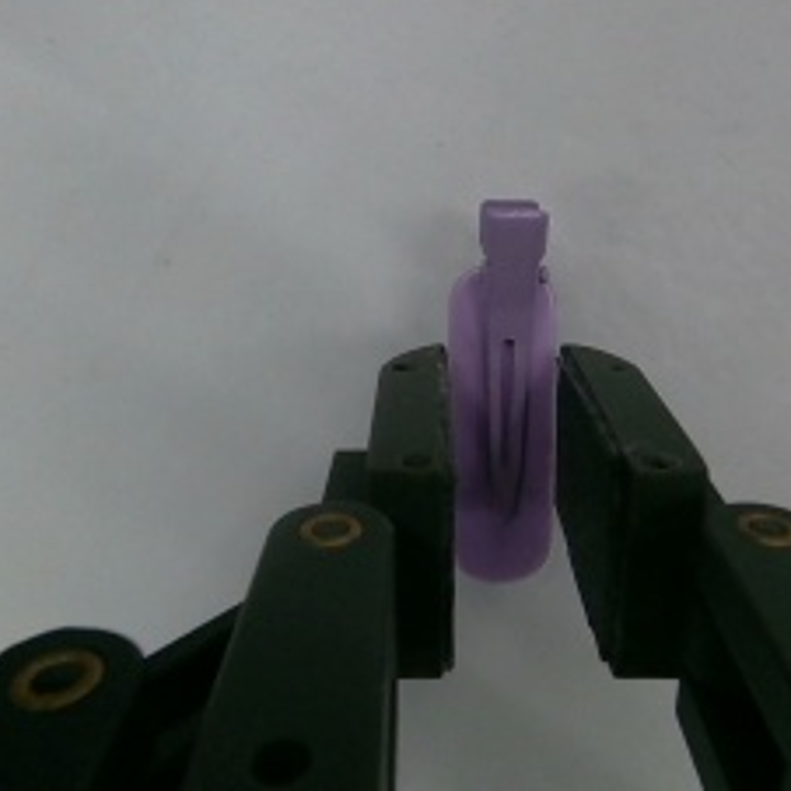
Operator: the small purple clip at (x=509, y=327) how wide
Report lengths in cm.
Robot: Approximately 1.2cm.
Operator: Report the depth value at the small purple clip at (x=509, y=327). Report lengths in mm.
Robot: 89mm, roughly.
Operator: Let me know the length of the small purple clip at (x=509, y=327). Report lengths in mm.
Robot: 46mm or so.
